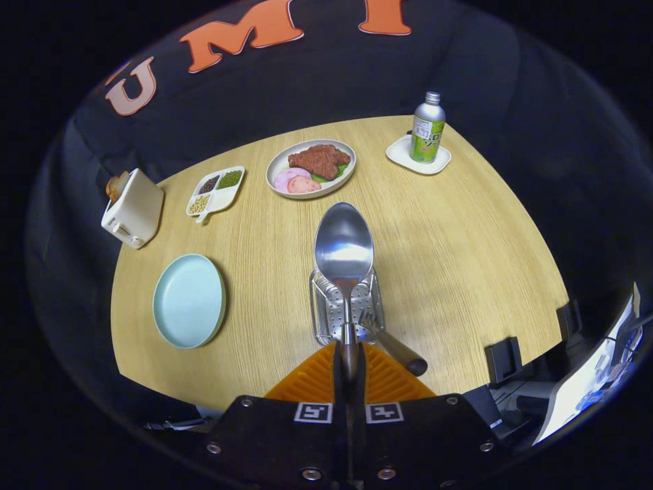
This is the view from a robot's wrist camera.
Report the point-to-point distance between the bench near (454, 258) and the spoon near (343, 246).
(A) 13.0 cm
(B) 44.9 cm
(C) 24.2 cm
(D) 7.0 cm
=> (C) 24.2 cm
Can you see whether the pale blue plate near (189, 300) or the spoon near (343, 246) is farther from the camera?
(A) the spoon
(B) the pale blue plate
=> (B) the pale blue plate
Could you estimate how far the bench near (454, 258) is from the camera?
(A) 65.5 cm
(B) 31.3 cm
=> (B) 31.3 cm
